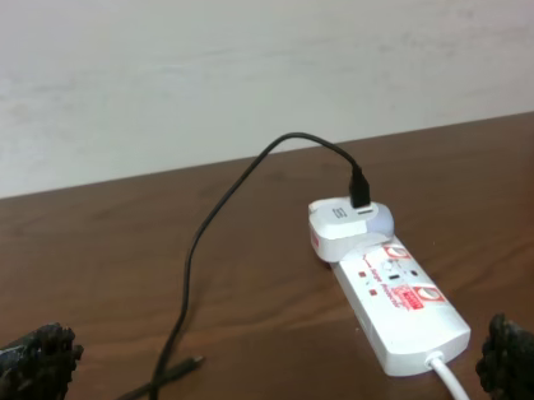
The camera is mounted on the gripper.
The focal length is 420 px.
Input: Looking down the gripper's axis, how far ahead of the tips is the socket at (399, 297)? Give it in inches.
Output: The socket at (399, 297): 7 in.
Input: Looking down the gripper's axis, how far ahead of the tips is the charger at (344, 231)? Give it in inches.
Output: The charger at (344, 231): 9 in.
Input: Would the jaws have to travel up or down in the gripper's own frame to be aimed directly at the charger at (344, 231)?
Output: You'd move down.
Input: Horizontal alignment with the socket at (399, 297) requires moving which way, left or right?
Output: Confirmed: right.
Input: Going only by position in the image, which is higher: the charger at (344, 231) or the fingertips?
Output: In the image, the charger at (344, 231) appears higher than the fingertips.
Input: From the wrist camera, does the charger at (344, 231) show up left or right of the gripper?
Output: The charger at (344, 231)? right.
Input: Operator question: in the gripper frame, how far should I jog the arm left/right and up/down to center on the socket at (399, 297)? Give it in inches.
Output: It's 4 in right and 4 in down.
